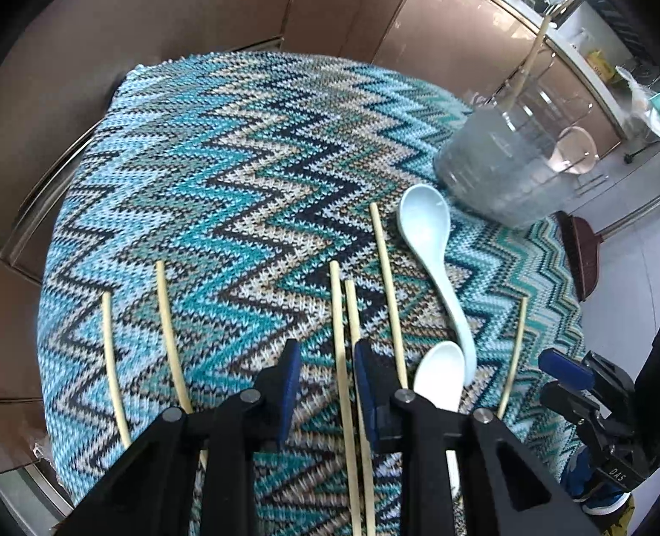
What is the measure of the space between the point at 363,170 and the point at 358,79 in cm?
15.0

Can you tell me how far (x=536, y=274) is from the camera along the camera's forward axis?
9.01 inches

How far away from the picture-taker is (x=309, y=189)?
0.574 feet

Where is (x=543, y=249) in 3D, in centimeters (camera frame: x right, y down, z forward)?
(27.5, -2.7, 25.3)

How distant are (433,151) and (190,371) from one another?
280mm

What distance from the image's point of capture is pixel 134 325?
0.381 feet

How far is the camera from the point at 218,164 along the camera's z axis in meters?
0.163

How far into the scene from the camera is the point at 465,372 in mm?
155

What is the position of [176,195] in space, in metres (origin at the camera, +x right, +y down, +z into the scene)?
(-0.101, -0.049, 0.147)

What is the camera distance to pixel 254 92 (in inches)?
7.76

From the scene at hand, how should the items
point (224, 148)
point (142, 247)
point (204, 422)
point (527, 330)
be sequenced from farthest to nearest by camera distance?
point (527, 330), point (224, 148), point (142, 247), point (204, 422)

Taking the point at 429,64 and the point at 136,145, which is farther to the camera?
the point at 429,64

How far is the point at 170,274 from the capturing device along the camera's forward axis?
131 mm

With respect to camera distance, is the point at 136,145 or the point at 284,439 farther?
the point at 136,145

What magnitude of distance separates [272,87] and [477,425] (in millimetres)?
285

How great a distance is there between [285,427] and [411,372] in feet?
0.350

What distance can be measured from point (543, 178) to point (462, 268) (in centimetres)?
11.0

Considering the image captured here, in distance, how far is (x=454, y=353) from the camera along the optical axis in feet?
0.480

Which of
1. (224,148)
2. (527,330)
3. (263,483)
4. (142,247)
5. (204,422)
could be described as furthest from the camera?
(527,330)

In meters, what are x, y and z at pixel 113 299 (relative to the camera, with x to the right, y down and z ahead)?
(-0.129, 0.018, 0.116)

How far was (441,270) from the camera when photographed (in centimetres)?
17.7

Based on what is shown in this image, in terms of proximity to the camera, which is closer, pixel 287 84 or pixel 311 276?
pixel 311 276

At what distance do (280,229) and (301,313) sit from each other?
53 mm
